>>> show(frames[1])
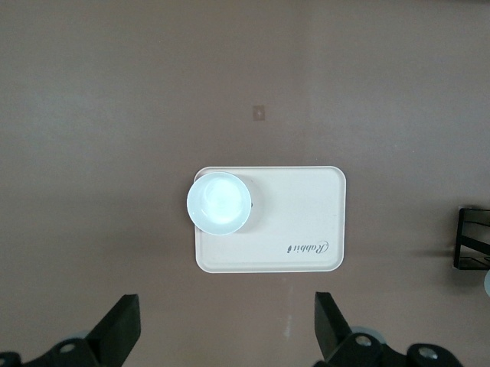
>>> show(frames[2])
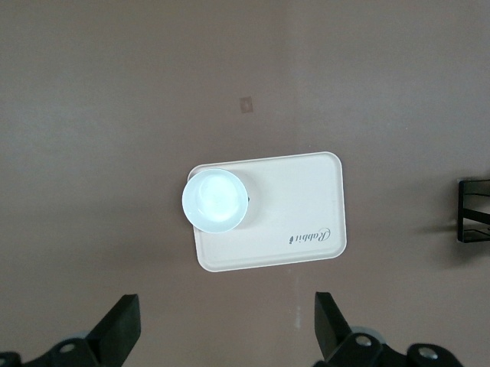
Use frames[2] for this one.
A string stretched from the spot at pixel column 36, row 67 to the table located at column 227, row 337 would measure 0.65 m.
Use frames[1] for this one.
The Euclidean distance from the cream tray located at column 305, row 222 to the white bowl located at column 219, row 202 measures 0.18 m.
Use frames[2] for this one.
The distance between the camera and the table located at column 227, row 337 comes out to 0.63 m.
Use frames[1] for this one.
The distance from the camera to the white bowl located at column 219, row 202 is 0.59 m.
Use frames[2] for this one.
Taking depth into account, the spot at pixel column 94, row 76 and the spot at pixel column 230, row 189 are 0.34 m apart.
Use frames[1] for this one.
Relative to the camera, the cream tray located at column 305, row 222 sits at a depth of 0.61 m.
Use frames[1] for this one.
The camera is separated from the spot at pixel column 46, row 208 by 0.60 m.
